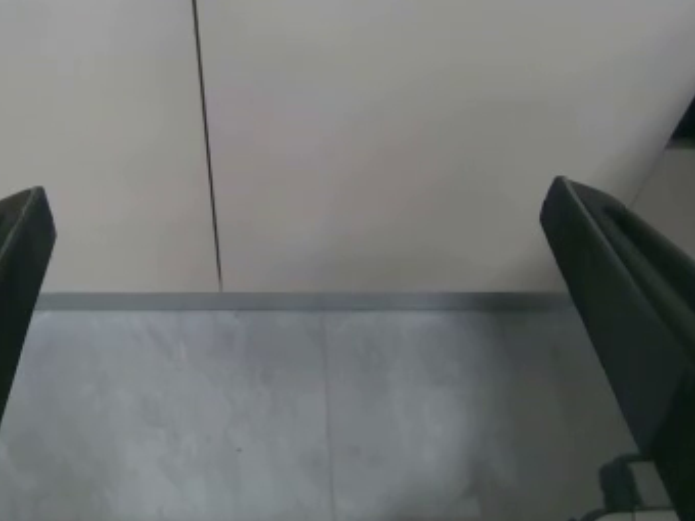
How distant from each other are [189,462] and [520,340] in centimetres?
46.8

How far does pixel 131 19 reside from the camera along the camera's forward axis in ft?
1.623

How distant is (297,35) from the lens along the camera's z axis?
0.522 m

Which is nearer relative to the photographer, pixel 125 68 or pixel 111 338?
pixel 125 68

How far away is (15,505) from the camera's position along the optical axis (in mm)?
744

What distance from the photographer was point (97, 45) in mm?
510

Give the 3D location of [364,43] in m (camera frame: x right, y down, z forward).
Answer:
(0.014, -0.174, 0.533)

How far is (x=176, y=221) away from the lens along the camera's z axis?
69.1 centimetres

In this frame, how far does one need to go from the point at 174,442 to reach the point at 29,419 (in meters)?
0.191

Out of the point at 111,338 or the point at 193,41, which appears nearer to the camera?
the point at 193,41

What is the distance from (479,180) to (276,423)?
0.393 meters

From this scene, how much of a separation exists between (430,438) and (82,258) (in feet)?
1.544

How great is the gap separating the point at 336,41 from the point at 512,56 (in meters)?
0.144

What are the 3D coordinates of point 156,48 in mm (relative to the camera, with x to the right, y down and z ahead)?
(-153, -172, 517)

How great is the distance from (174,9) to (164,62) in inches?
2.04

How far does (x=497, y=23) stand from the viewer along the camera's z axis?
530 millimetres

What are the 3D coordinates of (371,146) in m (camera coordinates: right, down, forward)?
(0.021, -0.107, 0.625)

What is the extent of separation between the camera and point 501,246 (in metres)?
0.766

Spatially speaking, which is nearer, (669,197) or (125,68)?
(125,68)

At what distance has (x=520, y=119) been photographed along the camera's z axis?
2.014 ft

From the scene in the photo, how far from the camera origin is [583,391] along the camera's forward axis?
2.970 feet

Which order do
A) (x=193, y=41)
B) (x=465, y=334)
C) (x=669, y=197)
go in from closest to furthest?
(x=193, y=41), (x=669, y=197), (x=465, y=334)

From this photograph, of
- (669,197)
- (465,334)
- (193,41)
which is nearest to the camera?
(193,41)
